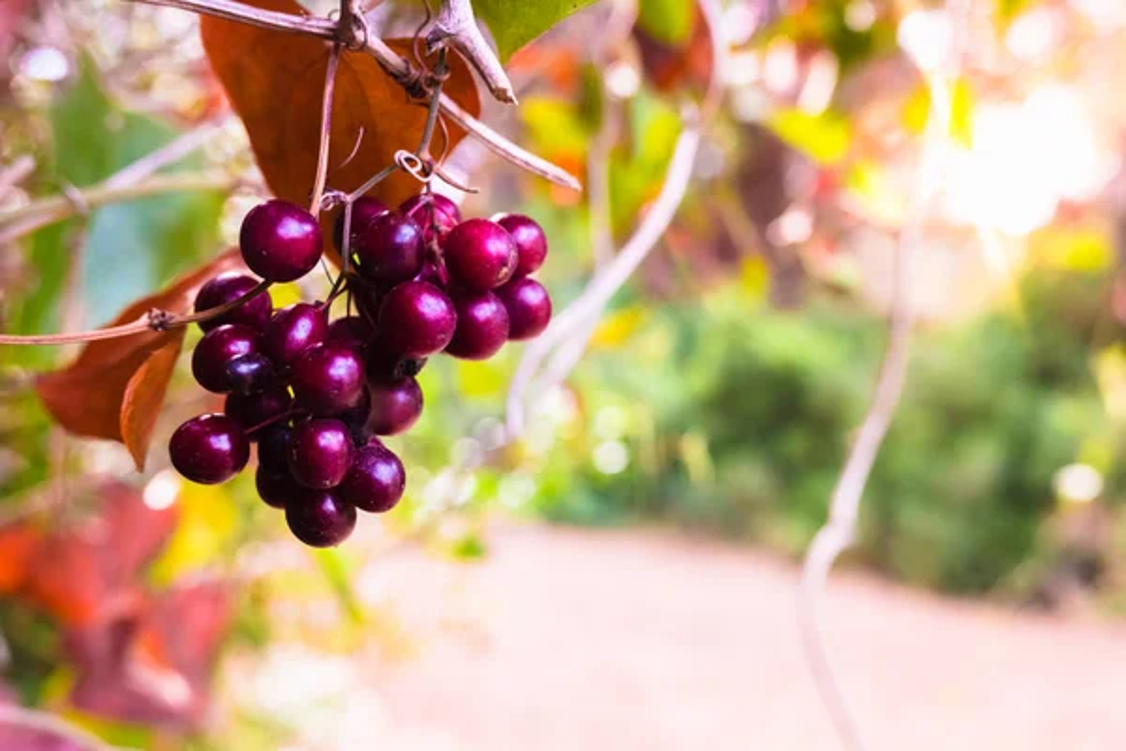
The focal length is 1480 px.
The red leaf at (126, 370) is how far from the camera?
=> Approximately 181 millimetres
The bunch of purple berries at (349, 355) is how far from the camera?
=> Approximately 149 millimetres
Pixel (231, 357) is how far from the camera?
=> Approximately 154 millimetres
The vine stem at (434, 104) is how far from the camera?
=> Approximately 153 millimetres
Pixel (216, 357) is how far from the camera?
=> Approximately 155 millimetres
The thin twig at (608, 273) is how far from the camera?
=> Approximately 281 millimetres
